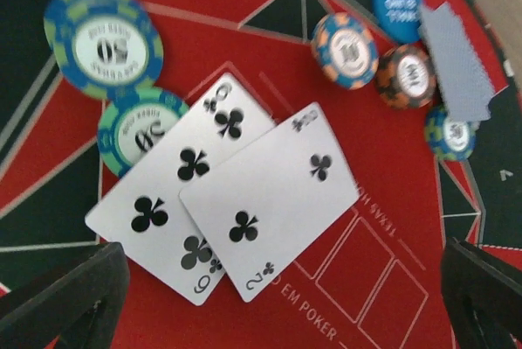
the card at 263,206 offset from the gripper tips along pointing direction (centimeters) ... 6
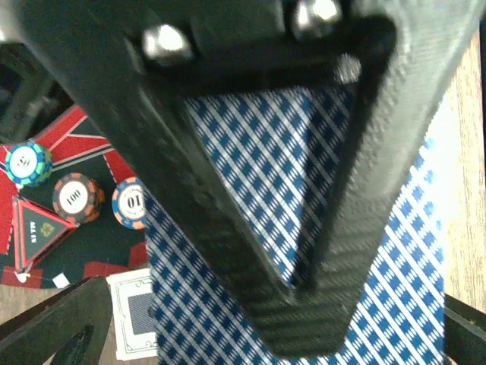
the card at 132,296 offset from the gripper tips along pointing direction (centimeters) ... 10
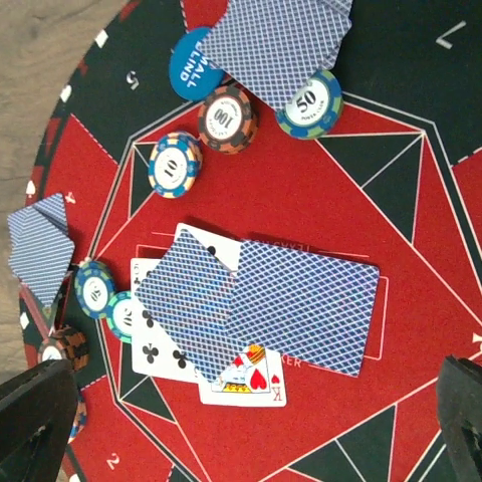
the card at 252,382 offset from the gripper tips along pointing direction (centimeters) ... 11
